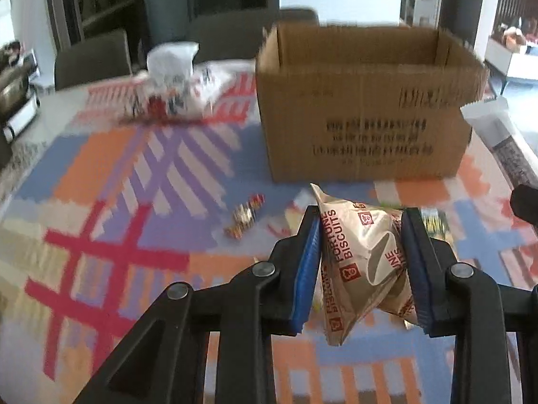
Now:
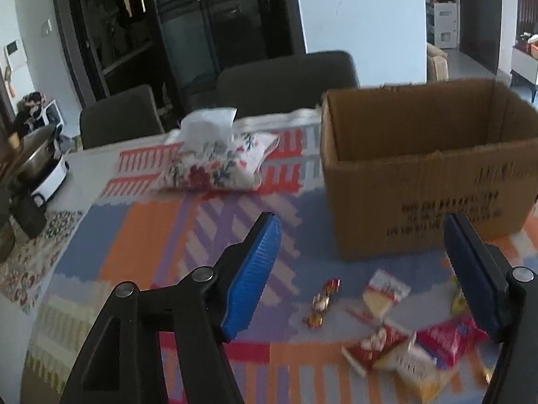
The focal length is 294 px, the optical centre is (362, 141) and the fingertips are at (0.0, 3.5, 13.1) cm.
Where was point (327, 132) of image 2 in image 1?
[273, 57]
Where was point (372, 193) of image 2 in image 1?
[297, 101]
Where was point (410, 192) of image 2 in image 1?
[334, 107]
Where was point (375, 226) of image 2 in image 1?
[301, 143]
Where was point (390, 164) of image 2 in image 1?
[314, 73]
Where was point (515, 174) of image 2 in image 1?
[443, 103]
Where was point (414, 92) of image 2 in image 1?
[358, 31]
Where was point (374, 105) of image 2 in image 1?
[319, 37]
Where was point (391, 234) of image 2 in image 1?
[317, 153]
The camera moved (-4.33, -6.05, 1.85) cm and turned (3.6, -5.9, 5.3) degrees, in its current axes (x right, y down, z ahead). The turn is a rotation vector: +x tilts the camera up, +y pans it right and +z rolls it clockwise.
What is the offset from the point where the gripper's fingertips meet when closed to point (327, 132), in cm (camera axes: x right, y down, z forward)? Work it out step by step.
Same point in image 1: (273, 57)
Lens distortion: too large to triangulate
Depth: about 29.9 cm
Right of the camera = (x - centre x) * depth / focal length = (327 - 362) * 29.9 / 294 = -3.6 cm
Down from the camera = (y - centre y) * depth / focal length = (132 - 141) * 29.9 / 294 = -0.9 cm
From the fingertips = (right, down, depth) - fingertips = (-3.6, -0.9, 29.9) - (0.0, 3.5, 13.1) = (-3.6, -4.4, 16.8) cm
Is that point where the fingertips would close? no
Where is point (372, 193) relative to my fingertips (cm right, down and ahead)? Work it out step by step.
Same point in image 1: (297, 101)
Lens distortion: small
Corrected for the turn = (297, 101) rotated by (-3.6, 5.9, -5.3) degrees = (326, 125)
Parallax in y = 125 - 193 = -68 px
Pixels from centre = 125 - 141 = -16 px
Depth = (focal length * move down - pixels from centre * move ahead) / parallax = (294 * (-6.05) - (-16) * 1.85) / (-68) = (-1778.7 - (-29.6)) / (-68) = -1749.1 / (-68) = 25.7 cm
Right of the camera = (x - centre x) * depth / focal length = (372 - 362) * 25.7 / 294 = 0.9 cm
Down from the camera = (y - centre y) * depth / focal length = (193 - 141) * 25.7 / 294 = 4.5 cm
From the fingertips = (right, down, depth) - fingertips = (0.9, 4.5, 25.7) - (0.0, 3.5, 13.1) = (0.9, 1.0, 12.6) cm
Is that point where the fingertips would close? no
